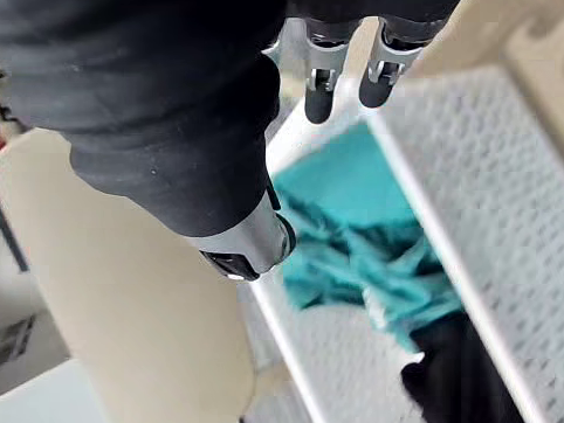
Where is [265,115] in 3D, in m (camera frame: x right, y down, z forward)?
(-0.003, -0.019, 0.068)

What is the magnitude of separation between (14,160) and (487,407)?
1.422ft

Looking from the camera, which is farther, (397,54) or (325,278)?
(325,278)

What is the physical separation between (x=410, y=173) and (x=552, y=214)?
0.338 feet

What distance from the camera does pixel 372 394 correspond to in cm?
35.9

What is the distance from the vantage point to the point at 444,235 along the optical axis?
157mm

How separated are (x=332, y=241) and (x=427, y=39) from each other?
0.211m

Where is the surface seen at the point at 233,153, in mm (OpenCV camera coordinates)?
(-9, -11, 67)

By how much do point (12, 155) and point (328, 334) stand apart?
13.79 inches

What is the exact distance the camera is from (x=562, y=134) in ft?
0.741

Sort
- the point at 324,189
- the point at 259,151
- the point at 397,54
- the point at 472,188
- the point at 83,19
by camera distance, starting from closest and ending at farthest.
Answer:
the point at 83,19 → the point at 259,151 → the point at 397,54 → the point at 472,188 → the point at 324,189

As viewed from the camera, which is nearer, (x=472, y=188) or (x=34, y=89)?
(x=34, y=89)

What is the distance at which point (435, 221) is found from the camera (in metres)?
0.157

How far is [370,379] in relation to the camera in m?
0.362

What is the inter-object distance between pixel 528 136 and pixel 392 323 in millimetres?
158

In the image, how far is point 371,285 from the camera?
0.278 metres

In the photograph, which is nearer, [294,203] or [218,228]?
[218,228]

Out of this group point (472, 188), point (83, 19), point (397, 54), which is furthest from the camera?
point (472, 188)

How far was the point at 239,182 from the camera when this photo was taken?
75 mm

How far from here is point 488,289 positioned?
16.0 cm

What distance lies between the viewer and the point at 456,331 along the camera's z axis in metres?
0.265

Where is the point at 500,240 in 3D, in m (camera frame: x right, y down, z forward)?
(0.104, 0.013, 0.173)
